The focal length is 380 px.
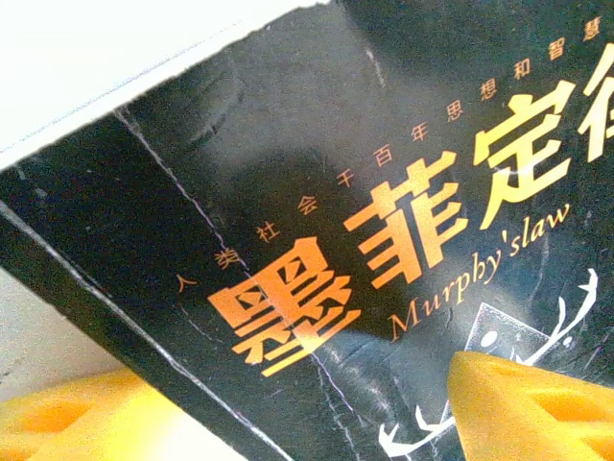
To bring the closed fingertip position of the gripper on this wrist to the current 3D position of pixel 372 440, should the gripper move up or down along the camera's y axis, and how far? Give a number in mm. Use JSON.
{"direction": "down", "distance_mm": 23}

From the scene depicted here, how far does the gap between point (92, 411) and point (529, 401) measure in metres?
0.08

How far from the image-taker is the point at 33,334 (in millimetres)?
66

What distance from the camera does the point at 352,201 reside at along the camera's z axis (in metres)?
0.06

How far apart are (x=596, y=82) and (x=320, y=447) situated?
10.2 centimetres

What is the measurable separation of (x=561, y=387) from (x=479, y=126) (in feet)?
0.17

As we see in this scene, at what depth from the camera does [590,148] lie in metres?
0.08

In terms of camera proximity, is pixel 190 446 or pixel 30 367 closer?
pixel 30 367

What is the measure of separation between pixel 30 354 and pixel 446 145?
82mm

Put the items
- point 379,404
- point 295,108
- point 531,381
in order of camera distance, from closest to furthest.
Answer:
point 295,108 < point 531,381 < point 379,404

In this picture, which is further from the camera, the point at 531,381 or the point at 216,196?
the point at 531,381

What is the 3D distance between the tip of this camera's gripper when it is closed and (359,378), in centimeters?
1.1

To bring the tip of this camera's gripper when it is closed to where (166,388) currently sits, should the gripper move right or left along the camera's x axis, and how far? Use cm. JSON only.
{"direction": "left", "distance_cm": 2.7}

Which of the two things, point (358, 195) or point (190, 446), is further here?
point (190, 446)

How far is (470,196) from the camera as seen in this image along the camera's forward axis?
0.07 m

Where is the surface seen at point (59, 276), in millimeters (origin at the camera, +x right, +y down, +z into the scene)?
(-35, 7, 53)

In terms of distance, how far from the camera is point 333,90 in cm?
5.3

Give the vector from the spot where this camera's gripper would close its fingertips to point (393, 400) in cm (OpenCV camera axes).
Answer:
(2.1, 1.0, 0.6)

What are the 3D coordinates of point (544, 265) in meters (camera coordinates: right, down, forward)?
(0.060, 0.009, 0.095)

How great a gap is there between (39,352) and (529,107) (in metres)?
0.10

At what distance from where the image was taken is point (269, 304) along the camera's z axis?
2.52 inches

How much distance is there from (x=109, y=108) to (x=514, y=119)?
6.6 centimetres

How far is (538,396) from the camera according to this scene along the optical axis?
0.231ft

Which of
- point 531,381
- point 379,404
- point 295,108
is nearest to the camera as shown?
point 295,108

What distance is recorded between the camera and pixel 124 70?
5.5cm

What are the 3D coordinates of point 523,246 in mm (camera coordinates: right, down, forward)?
(50, 4, 87)

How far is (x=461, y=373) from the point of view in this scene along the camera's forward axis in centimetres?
8.6
